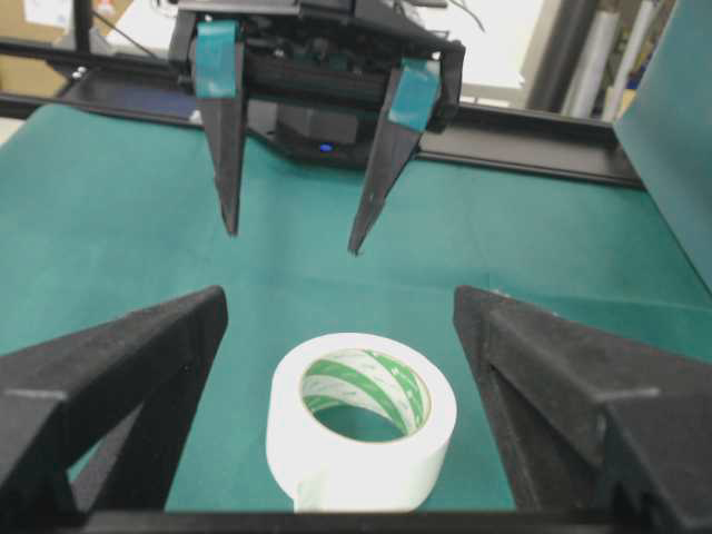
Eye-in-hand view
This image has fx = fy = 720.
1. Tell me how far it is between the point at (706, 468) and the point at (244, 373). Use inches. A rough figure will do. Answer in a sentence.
I'd say 17 inches.
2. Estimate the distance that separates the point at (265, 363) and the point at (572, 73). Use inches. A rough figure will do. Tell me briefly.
About 109 inches apart.
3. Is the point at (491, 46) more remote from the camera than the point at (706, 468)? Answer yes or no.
yes
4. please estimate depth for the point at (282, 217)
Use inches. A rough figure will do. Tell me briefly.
27 inches, roughly.
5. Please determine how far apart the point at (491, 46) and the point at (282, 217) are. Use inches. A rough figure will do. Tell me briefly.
About 39 inches, straight-line.
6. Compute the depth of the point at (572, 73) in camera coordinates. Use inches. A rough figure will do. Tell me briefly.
About 116 inches.
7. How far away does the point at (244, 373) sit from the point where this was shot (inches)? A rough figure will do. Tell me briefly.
About 20 inches.
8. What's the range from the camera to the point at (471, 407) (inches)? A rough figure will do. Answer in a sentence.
The camera is 20 inches from the point at (471, 407).
